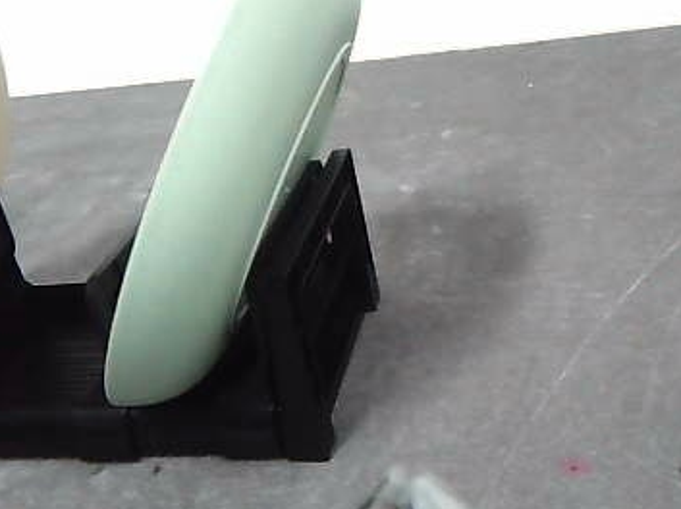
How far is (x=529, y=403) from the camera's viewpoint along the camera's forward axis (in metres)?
0.329

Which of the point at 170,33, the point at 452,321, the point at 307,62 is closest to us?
the point at 307,62

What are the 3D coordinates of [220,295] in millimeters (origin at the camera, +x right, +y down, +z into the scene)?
(-37, 13, 274)

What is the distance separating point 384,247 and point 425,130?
0.534 feet

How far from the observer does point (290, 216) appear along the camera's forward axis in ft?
1.023

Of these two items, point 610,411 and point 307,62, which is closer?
point 307,62

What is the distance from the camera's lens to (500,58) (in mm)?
705

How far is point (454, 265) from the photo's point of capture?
43.5cm

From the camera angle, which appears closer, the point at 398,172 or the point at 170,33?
the point at 398,172

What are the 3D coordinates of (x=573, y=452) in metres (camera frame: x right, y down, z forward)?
(0.083, 0.070, 0.300)

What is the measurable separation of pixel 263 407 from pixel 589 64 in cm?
44.6

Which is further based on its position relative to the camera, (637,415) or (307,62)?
(637,415)

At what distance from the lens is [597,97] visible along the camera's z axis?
1.951ft

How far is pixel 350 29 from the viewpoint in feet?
1.028

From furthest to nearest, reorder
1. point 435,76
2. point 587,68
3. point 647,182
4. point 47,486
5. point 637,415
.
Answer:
point 435,76 → point 587,68 → point 647,182 → point 47,486 → point 637,415

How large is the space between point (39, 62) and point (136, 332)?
644mm

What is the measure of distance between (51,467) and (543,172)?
1.023ft

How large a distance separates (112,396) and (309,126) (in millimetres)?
111

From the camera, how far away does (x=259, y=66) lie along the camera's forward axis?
25.2 cm

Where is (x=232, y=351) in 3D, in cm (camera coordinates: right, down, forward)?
(-4.0, 3.7, 32.8)

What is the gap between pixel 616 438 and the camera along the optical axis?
30.1cm

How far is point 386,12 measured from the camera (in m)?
0.747

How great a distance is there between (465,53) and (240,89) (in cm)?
52.1
